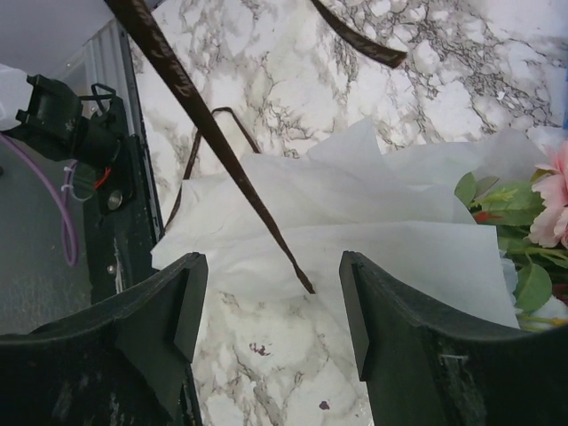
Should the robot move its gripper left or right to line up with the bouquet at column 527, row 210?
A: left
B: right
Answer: B
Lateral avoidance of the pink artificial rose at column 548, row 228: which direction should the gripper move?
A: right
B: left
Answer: B
